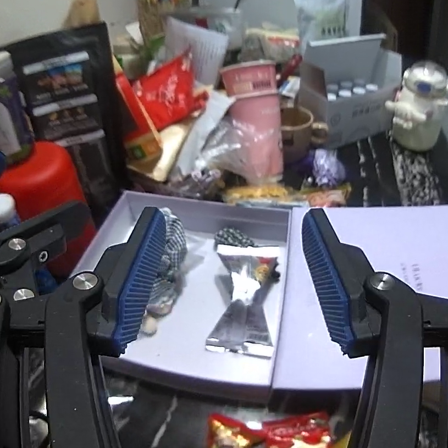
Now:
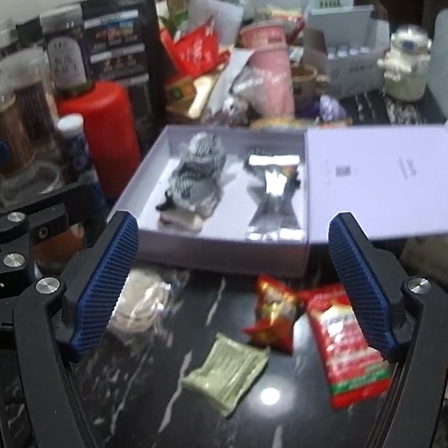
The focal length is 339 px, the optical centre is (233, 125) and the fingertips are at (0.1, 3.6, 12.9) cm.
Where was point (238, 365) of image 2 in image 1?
out of view
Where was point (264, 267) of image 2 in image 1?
[222, 391]
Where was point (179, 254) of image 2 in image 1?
[127, 362]
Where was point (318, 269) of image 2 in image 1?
[286, 397]
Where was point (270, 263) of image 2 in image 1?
[230, 385]
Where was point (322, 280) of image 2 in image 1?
[289, 407]
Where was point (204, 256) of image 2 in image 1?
[155, 368]
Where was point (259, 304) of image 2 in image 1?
[208, 443]
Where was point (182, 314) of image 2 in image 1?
[127, 432]
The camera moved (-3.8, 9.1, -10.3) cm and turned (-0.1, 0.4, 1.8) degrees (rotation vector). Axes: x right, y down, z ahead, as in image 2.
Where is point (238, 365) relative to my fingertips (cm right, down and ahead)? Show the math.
Same point in image 1: out of view, so can't triangulate
Depth by eye ≈ 24.2 cm
Right of the camera ≈ 0.4 cm
Down from the camera ≈ 20.9 cm
From the fingertips = (right, down, depth) − fingertips = (0.4, 20.9, 24.2) − (0.1, 3.6, 12.9) = (0.3, 17.3, 11.3) cm
Would closing now pinch that exact spot? no
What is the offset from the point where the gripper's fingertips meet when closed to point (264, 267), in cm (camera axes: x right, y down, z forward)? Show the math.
Same point in image 1: (222, 391)
Lens distortion: too large to triangulate
Depth by eye ≈ 34.1 cm
Right of the camera ≈ 3.3 cm
Down from the camera ≈ 15.3 cm
From the fingertips = (right, down, depth) − fingertips = (3.3, 15.3, 34.1) − (0.1, 3.6, 12.9) = (3.2, 11.7, 21.2) cm
Would closing now pinch that exact spot? no
